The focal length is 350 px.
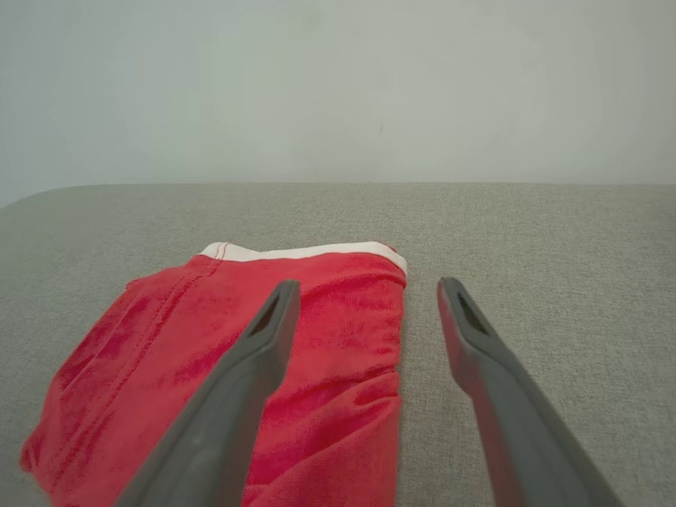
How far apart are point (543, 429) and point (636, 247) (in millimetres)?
255

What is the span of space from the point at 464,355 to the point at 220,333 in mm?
132

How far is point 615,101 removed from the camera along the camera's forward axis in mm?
399

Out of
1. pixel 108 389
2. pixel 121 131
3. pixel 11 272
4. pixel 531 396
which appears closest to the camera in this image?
pixel 531 396

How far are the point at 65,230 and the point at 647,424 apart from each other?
53.8 cm

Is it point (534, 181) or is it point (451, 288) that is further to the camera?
point (534, 181)

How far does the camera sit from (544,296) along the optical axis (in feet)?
0.68

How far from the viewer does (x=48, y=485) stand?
0.480 feet

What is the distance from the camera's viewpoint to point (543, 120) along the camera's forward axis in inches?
17.27

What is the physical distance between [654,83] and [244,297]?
20.54 inches

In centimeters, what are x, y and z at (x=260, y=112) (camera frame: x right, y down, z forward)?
(-11.7, -21.4, 55.8)

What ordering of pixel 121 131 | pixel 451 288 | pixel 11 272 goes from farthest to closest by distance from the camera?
pixel 121 131 → pixel 11 272 → pixel 451 288

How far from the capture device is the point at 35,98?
668mm

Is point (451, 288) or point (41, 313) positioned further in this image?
point (41, 313)

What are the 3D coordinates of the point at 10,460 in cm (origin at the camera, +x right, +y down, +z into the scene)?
(-18.7, 11.8, 19.8)

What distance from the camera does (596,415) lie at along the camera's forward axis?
0.15m

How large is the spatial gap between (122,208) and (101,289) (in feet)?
0.55

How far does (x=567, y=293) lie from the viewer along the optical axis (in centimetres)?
20.6

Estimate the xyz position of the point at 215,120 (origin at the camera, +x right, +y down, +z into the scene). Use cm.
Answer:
(-19.4, -21.2, 58.9)

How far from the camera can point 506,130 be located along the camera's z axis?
46.0cm

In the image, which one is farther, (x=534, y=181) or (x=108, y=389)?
(x=534, y=181)

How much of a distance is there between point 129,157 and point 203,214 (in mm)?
417

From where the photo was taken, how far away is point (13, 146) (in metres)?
0.76
